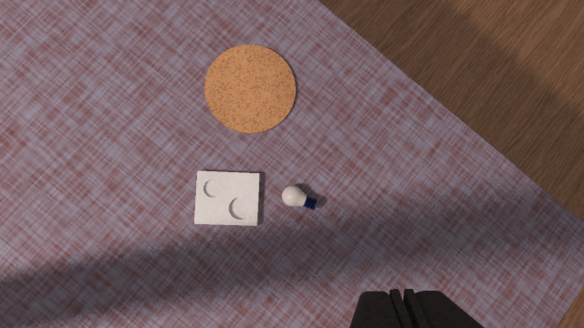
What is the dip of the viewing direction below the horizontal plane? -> 82°
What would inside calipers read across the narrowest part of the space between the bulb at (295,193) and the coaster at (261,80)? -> 62 millimetres
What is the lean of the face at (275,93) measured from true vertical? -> 90°
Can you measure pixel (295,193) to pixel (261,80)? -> 122 millimetres
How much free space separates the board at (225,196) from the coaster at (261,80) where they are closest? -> 41 millimetres
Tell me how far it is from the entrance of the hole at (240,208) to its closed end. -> 5 millimetres
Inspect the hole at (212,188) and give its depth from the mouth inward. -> 3 millimetres
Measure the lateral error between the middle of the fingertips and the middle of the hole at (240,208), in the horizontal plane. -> 49 millimetres
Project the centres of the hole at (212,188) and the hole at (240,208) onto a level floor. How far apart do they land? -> 33 millimetres
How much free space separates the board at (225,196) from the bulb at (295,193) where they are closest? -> 23 millimetres
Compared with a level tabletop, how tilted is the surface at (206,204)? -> 0°
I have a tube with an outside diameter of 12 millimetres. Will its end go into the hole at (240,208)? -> yes
